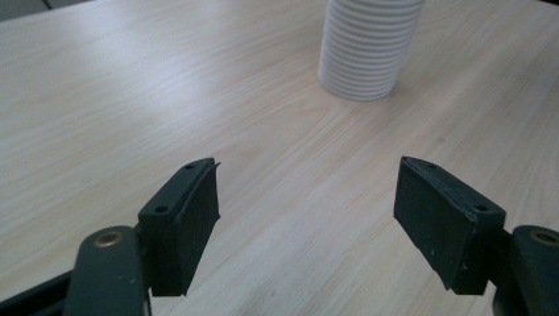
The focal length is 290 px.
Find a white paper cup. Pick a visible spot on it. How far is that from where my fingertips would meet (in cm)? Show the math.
Where the fingertips would meet: pixel (304, 177), depth ≈ 11.4 cm
White paper cup: pixel (369, 25), depth ≈ 20.8 cm
Ahead = object depth − fingertip depth = 20.8 − 11.4 = 9.4 cm
Right of the fingertips ≈ 5.6 cm
Down from the fingertips ≈ -10.5 cm
Distance = √(ahead² + right² + down²) = √(9.4² + 5.6² + (-10.5)²) = 15.2 cm
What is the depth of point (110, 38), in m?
0.319
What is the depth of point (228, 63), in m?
0.292
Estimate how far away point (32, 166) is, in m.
0.200
